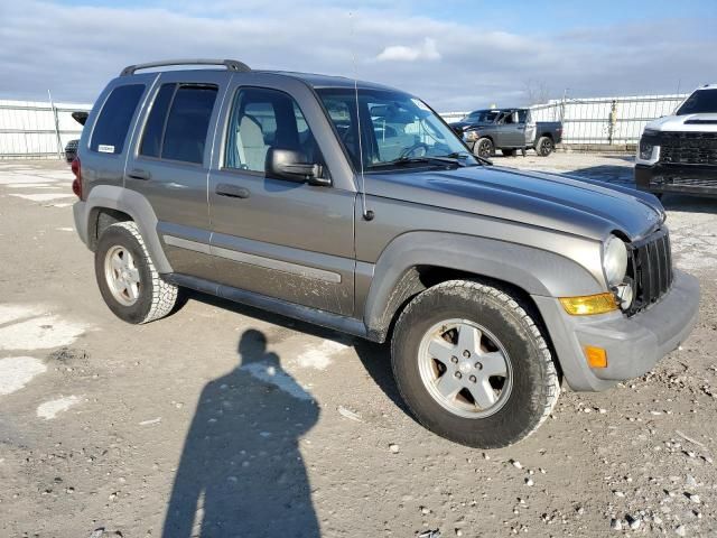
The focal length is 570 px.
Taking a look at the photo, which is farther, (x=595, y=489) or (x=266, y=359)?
(x=266, y=359)

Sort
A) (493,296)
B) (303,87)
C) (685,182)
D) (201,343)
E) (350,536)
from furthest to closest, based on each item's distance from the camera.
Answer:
(685,182) > (201,343) > (303,87) > (493,296) > (350,536)

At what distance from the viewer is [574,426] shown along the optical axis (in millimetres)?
3232

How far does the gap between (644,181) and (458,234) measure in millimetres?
7309

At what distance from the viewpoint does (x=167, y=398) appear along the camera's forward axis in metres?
3.51

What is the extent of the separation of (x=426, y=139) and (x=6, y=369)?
3.27m

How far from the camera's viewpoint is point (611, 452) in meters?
2.98

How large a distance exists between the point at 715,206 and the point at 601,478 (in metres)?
8.85

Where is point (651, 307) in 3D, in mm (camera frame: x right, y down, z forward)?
(1538, 203, 3010)

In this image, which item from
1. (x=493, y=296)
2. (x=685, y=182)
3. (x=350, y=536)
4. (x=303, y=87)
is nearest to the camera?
(x=350, y=536)

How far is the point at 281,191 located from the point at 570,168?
47.8ft

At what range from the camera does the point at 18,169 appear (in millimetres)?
18672

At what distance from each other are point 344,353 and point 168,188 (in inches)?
68.0

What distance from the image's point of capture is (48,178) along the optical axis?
1588cm

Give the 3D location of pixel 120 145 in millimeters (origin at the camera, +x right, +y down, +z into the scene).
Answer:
(-1870, -972, 4504)

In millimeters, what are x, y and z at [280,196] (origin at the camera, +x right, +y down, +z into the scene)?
(-469, -435, 3455)

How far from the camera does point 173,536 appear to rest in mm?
2354

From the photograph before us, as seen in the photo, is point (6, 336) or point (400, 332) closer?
point (400, 332)

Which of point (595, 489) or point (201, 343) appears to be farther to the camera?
point (201, 343)

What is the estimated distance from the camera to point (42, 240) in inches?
312

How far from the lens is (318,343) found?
432cm

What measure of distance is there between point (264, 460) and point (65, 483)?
3.04 feet

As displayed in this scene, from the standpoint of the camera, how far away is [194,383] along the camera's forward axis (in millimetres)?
3695
